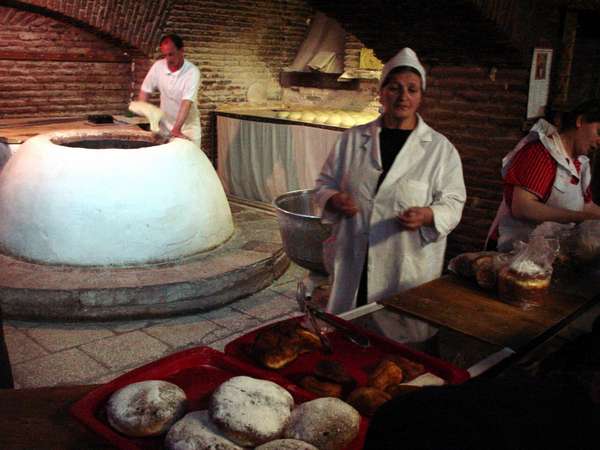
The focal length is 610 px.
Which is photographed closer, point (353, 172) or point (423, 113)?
point (353, 172)

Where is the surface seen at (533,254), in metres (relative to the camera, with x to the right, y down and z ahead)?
(0.93, 0.12, 2.42)

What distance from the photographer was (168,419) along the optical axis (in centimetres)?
141

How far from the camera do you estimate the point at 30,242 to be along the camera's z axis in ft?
16.7

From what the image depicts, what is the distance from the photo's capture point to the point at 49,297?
4.60 m

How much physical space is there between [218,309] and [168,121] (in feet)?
11.2

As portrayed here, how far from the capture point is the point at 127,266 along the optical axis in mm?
5113

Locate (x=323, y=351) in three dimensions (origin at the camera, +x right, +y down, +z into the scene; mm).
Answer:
(73, 392, 1896)

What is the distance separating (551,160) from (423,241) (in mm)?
842

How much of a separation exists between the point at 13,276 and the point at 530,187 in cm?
383

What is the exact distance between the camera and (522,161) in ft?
10.8

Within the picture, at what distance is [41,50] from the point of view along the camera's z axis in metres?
9.19

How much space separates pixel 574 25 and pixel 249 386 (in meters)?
5.46

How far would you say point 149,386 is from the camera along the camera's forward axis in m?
1.49

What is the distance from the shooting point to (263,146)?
885 cm

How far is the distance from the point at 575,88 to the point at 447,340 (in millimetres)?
4885

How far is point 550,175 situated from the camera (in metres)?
3.26

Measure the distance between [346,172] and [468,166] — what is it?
10.1 ft

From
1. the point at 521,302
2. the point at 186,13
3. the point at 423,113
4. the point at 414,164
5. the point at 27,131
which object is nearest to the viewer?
the point at 521,302

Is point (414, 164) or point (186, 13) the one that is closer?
point (414, 164)

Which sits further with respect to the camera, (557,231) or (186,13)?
(186,13)

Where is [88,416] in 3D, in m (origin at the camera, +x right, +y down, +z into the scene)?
(-0.50, 0.46, 1.46)

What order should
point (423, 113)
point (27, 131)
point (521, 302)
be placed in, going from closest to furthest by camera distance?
point (521, 302) → point (423, 113) → point (27, 131)
